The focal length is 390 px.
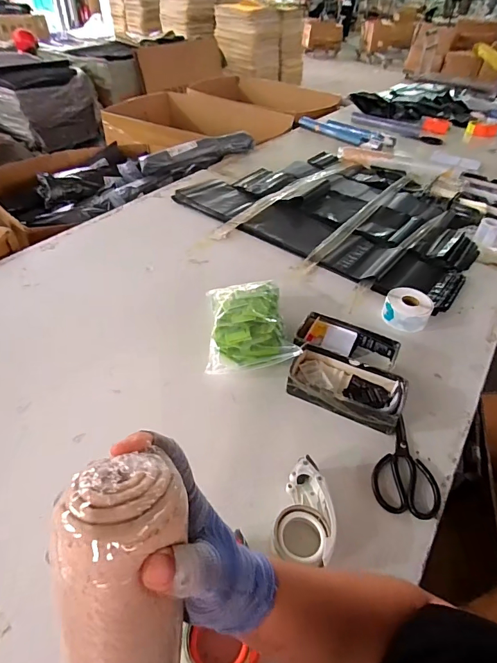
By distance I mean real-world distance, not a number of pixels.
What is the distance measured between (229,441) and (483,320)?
0.698 m

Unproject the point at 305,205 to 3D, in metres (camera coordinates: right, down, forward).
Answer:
(0.192, -0.420, 1.316)

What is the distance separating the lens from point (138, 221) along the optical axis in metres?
1.228

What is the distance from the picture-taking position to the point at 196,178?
1475mm

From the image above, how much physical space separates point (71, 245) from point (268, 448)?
844mm

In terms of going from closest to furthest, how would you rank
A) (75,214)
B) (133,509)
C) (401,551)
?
(133,509), (401,551), (75,214)

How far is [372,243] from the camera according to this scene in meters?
1.187

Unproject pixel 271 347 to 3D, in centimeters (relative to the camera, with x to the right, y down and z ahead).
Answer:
(4.9, 3.4, 82.0)

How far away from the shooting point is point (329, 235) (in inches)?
47.62

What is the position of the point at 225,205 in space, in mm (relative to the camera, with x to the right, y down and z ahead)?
(-79, -427, 1333)

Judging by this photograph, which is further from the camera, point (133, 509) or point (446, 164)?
point (446, 164)

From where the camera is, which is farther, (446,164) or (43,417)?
(446,164)

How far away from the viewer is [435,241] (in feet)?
3.888

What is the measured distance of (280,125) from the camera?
81.94 inches

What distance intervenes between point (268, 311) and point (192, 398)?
0.819 feet

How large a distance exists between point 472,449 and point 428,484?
231 millimetres

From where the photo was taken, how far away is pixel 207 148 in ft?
5.391

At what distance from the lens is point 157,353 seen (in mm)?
842

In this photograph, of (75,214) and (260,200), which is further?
(75,214)

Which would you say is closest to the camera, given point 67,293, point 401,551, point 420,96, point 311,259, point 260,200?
point 401,551

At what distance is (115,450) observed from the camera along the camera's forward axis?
0.779 feet

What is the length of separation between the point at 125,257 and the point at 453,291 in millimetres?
902

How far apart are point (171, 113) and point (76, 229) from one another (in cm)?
153.8
